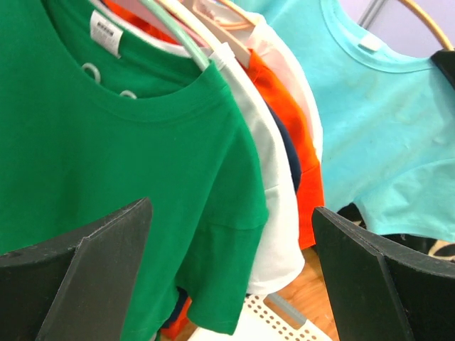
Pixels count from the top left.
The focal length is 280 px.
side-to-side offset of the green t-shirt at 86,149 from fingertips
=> My estimate is 16.0 cm left.
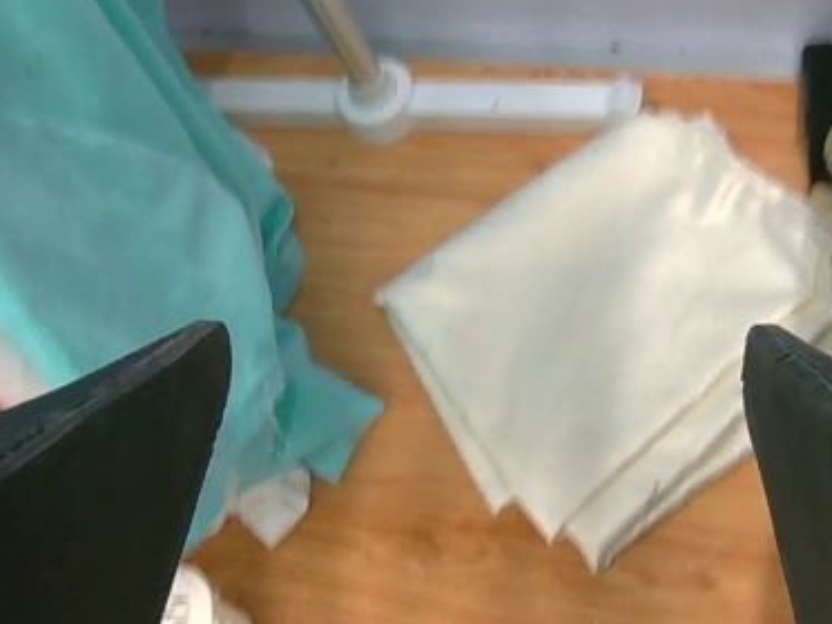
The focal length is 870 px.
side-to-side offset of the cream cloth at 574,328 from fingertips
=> My estimate is 3.8 cm right.
